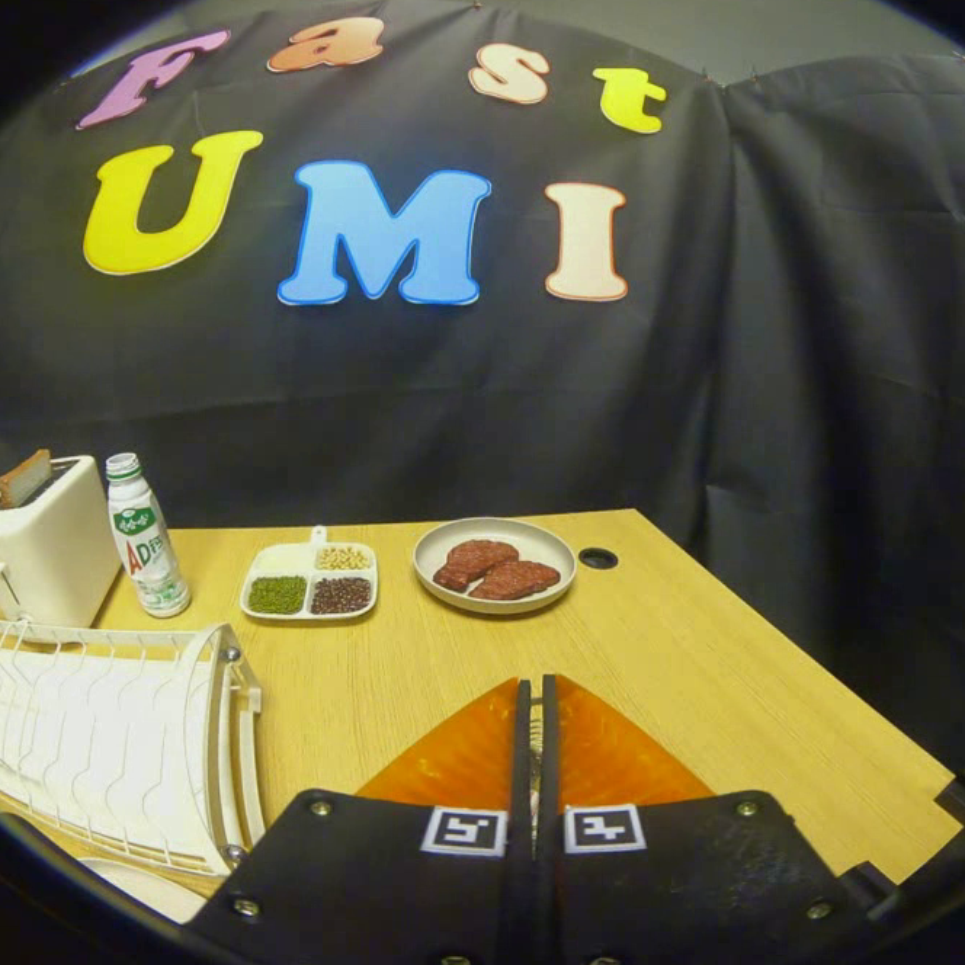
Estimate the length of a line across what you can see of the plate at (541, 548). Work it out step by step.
Real size ~ 20.5 cm
Edge pixels: (414, 566), (576, 566)
Size in the image = 576 - 414 = 162 px
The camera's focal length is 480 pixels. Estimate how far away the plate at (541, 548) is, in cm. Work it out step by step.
Depth = focal length * real size / size in the image = 480 * 20.5 / 162 = 60.7 cm
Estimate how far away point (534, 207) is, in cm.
74.4
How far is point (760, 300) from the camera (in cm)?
85.9
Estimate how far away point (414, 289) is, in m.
0.728
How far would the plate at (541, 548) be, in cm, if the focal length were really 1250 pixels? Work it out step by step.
Depth = focal length * real size / size in the image = 1250 * 20.5 / 162 = 158.2 cm
